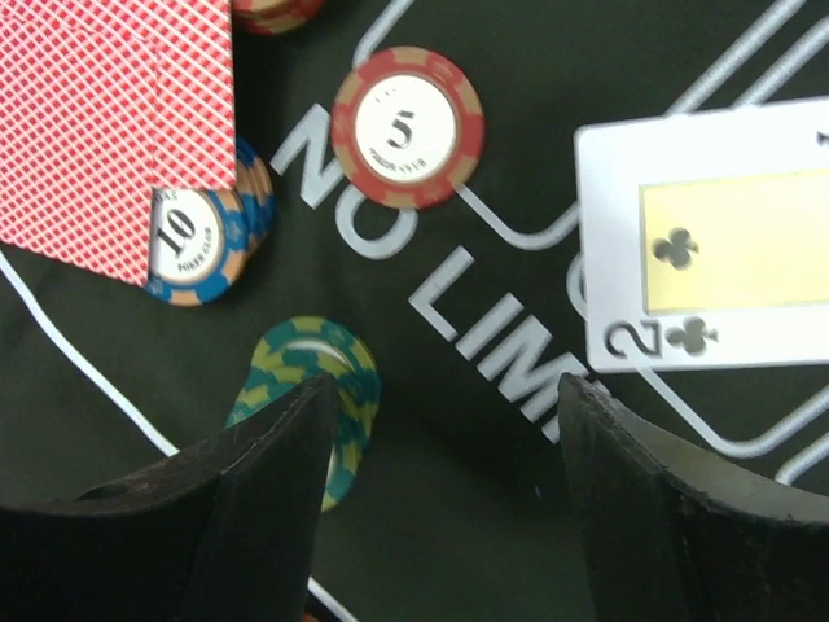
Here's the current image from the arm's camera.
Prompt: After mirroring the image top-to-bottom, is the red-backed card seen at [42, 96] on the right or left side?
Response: left

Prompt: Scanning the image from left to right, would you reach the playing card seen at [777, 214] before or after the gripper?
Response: after

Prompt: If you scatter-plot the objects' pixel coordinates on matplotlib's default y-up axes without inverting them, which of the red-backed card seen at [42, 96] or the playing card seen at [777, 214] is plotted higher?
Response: the playing card

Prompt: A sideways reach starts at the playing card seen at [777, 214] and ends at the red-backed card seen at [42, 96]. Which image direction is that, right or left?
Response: left

